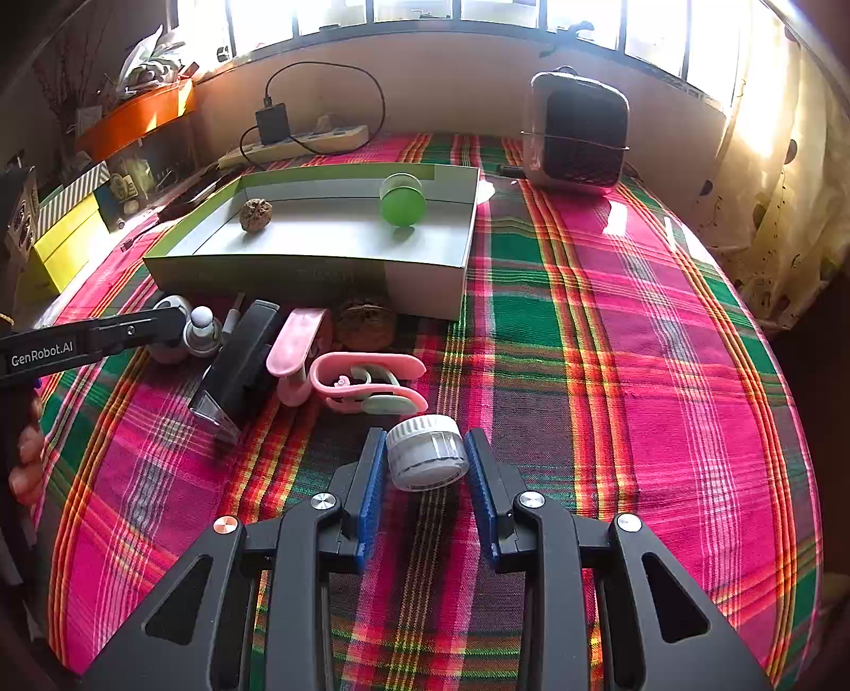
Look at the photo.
How far is the pink clip @ (305, 337) from where the picture was taken?
Answer: 5.3 inches.
Would you mind estimating how wide the small white-lidded jar is?
Answer: 1.0 inches.
How far would I have to move to get from the small white-lidded jar @ (426, 454) to the white lid @ (417, 426) in a straight line?
Answer: 0.4 inches.
Please report the distance between the lens and the white lid @ (417, 426).
Answer: 4.2 inches.
I want to know how far the small white-lidded jar is from the camera.
Answer: 4.0 inches.
